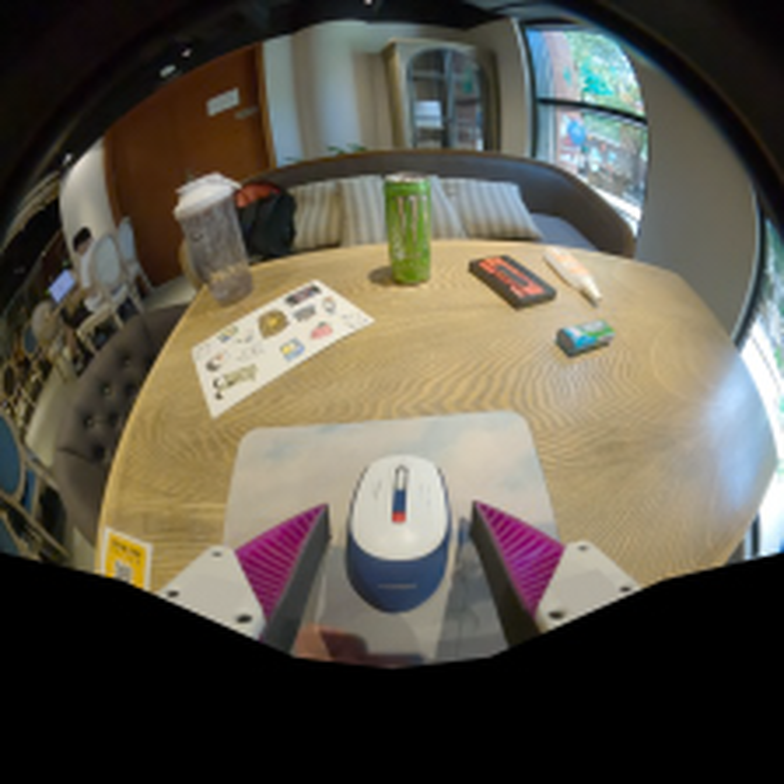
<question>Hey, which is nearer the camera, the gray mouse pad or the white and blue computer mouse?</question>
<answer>the white and blue computer mouse</answer>
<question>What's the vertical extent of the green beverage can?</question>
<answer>approximately 149 mm</answer>
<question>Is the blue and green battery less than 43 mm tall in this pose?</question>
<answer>yes</answer>
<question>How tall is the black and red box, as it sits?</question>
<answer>approximately 17 mm</answer>
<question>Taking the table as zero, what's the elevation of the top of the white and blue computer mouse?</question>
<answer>approximately 45 mm</answer>
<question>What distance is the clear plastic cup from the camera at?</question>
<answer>approximately 300 mm</answer>
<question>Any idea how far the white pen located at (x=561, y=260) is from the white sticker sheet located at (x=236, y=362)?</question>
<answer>approximately 505 mm</answer>
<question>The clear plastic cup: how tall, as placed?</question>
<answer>approximately 203 mm</answer>
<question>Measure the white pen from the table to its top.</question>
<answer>approximately 24 mm</answer>
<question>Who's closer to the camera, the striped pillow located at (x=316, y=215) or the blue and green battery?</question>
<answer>the blue and green battery</answer>
